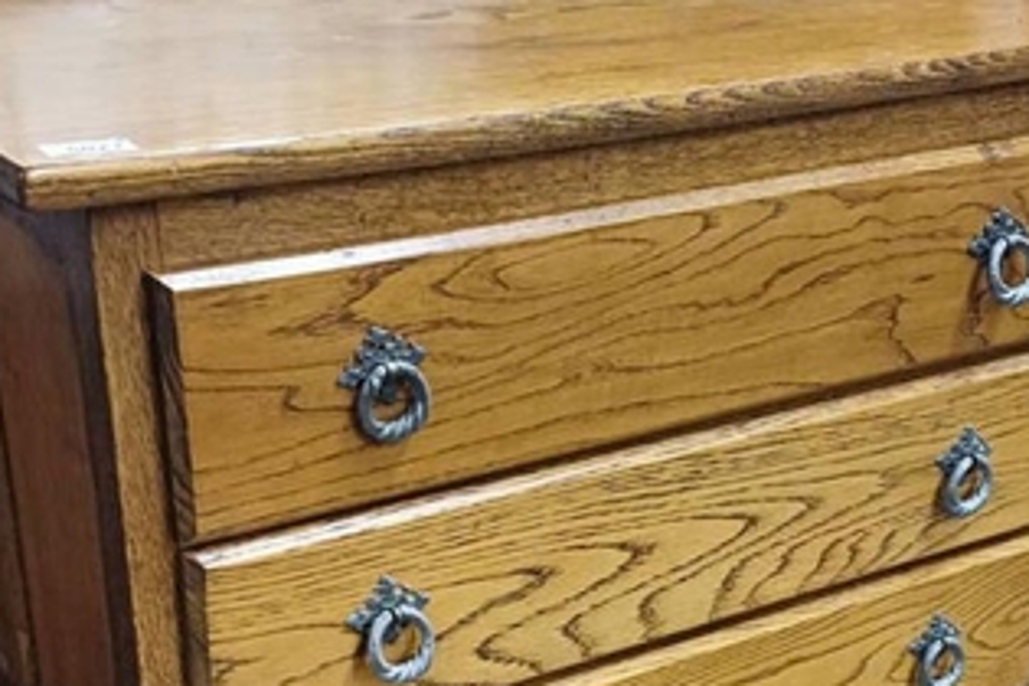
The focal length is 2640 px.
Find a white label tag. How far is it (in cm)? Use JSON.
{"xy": [89, 148], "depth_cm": 132.2}
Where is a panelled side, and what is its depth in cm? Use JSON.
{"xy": [50, 664], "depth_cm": 160.3}
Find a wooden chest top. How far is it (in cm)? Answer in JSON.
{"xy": [423, 57], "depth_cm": 151.7}
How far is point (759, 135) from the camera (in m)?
1.500
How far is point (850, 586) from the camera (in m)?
1.703
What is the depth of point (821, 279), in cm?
155.8
